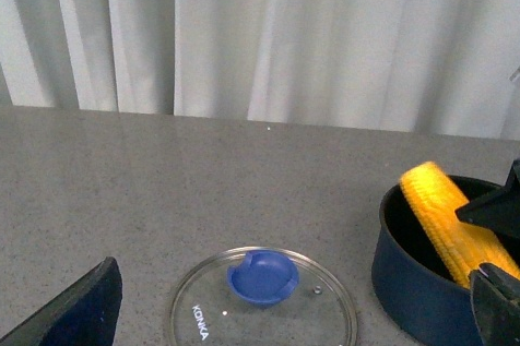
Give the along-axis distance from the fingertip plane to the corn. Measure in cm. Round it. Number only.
20
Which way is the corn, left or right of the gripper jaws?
right
